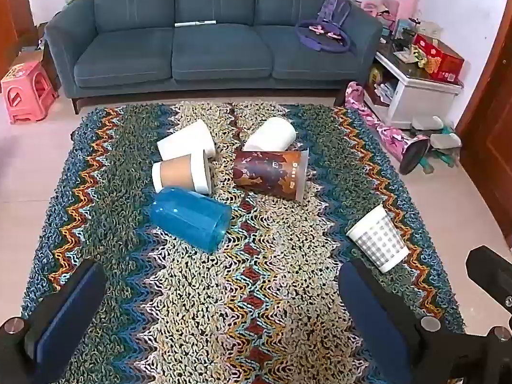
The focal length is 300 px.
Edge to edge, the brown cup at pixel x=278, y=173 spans 65 mm.
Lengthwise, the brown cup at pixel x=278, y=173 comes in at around 112 mm.
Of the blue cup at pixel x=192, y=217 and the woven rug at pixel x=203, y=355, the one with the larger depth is the blue cup.
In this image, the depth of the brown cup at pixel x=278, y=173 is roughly 432 mm.
